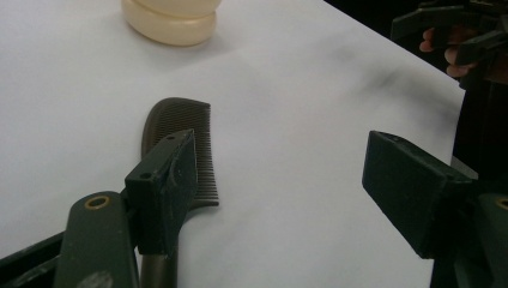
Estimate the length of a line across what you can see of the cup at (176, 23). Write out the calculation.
Physical size ~ 9.0 cm
Opposite edges: (128, 23), (215, 23)
Size in the image = 215 - 128 = 87 px
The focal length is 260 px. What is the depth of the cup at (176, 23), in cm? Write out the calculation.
Depth = focal length * physical size / size in the image = 260 * 9.0 / 87 = 26.9 cm
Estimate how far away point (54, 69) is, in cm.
21.3
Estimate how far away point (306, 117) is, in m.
0.279
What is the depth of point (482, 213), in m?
0.060
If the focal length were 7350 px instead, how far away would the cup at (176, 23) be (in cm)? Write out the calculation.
Depth = focal length * physical size / size in the image = 7350 * 9.0 / 87 = 760.3 cm
